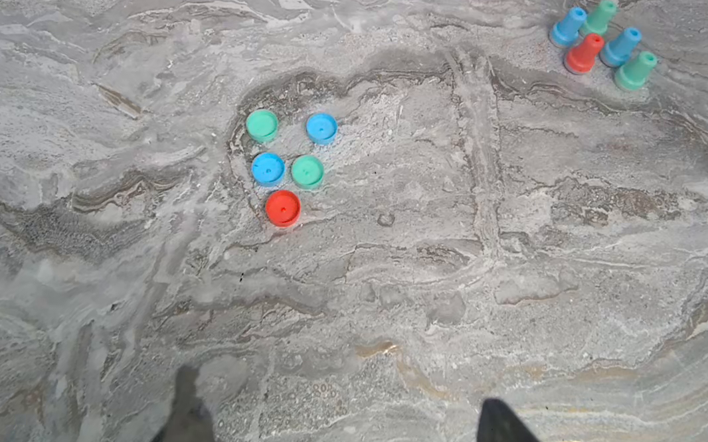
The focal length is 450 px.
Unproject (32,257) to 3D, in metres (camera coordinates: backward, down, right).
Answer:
(-0.313, 0.023, -0.225)

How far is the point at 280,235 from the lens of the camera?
340 millimetres

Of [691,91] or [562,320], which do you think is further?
[691,91]

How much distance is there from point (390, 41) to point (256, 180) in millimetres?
189

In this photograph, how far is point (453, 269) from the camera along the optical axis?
0.347 metres

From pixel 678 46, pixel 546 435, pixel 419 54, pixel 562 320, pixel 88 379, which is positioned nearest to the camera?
pixel 88 379

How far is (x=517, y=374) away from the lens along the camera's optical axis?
325 millimetres

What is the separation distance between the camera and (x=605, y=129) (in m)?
0.413

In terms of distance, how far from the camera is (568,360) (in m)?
0.333

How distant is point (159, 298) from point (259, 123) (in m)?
0.150

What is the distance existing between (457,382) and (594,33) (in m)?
0.324

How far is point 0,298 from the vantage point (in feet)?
0.989

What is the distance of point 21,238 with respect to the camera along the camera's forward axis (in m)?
0.316

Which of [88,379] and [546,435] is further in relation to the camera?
[546,435]

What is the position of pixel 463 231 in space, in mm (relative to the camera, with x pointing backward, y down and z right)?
(-359, 6, 87)

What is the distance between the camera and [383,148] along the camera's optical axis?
0.379m

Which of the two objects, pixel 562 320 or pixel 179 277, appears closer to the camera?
pixel 179 277

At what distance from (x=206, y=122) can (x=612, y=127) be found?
1.206 feet

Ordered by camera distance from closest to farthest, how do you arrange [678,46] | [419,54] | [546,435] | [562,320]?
1. [546,435]
2. [562,320]
3. [419,54]
4. [678,46]

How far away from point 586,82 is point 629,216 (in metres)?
0.133

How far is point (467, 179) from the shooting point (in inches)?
14.85

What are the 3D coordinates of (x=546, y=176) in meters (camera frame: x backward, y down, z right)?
(-0.387, -0.038, 0.165)

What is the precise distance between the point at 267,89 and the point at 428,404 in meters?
0.267
